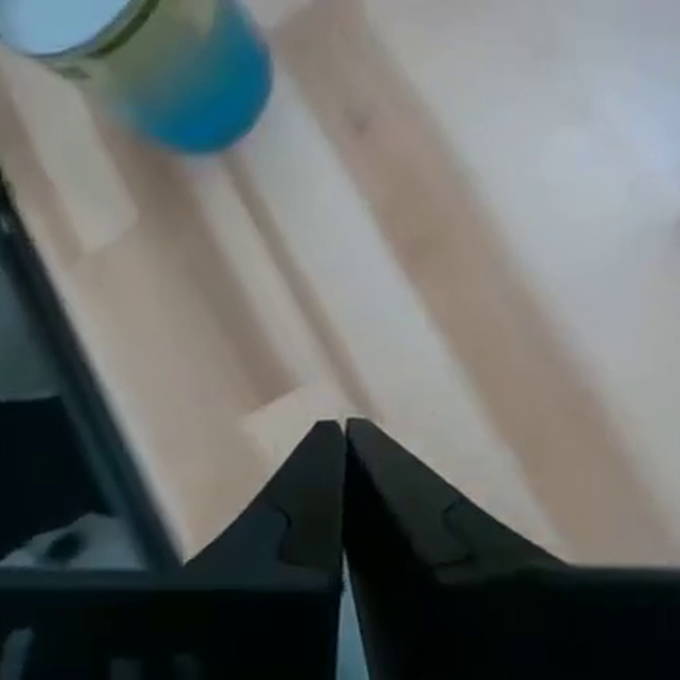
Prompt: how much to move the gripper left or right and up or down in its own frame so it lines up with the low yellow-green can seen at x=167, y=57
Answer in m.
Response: Left: 0.051 metres, then up: 0.073 metres

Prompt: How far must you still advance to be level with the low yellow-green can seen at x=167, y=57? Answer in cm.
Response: 12.5 centimetres

